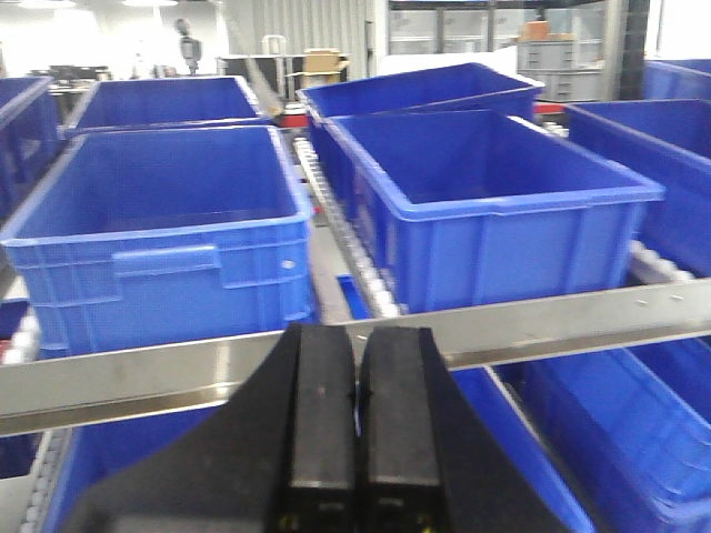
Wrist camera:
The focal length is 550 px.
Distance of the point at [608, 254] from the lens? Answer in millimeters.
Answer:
Somewhere near 720 millimeters.
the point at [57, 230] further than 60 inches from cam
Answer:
No
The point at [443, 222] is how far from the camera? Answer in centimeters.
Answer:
The camera is 64.6 centimeters from the point at [443, 222].
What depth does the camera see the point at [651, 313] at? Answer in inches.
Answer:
Estimated at 28.9 inches.
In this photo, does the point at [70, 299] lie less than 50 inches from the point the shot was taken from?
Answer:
Yes
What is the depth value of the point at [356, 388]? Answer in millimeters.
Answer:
I'd estimate 107 millimeters.
